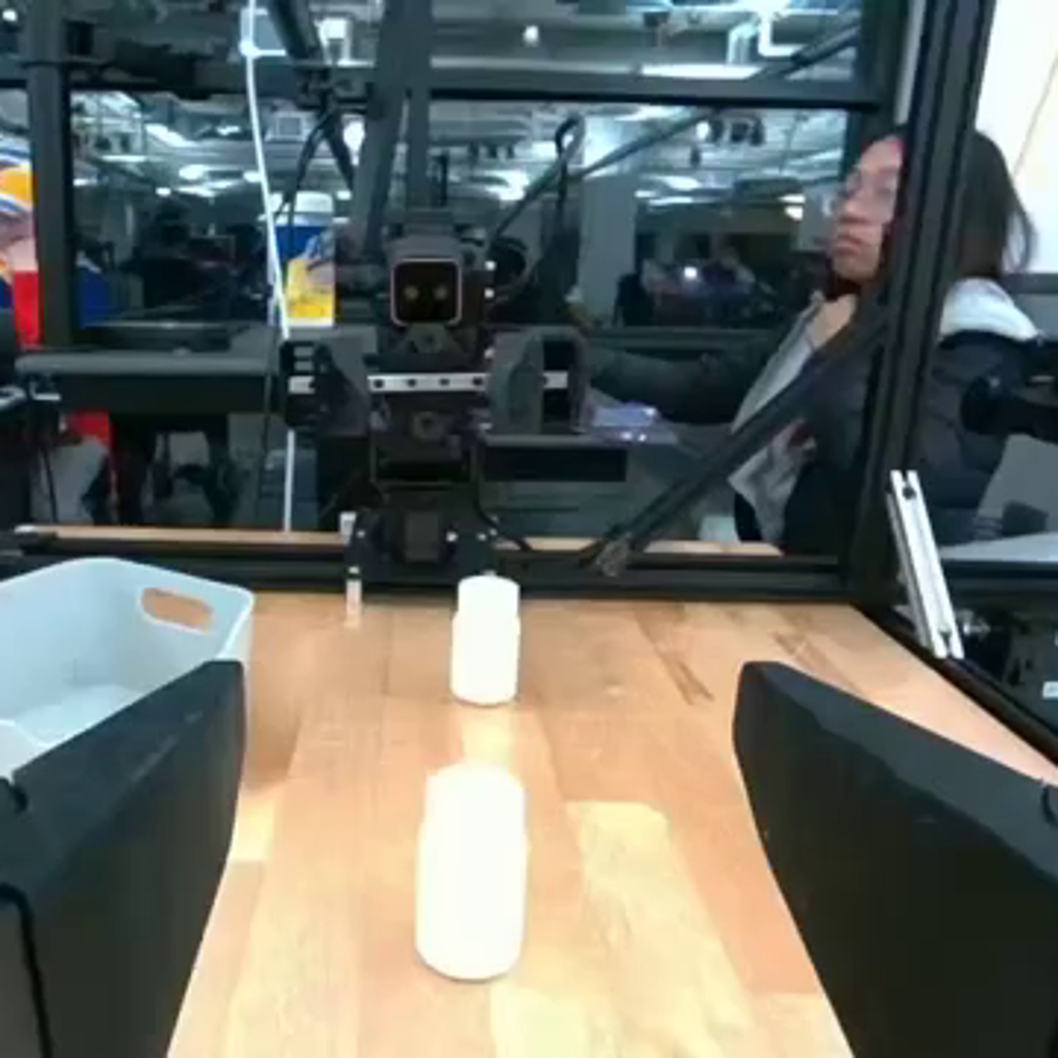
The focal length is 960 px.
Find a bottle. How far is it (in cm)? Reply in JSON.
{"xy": [471, 839], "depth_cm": 33.5}
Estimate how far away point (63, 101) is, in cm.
106.8
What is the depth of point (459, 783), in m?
0.35
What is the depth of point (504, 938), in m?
0.35
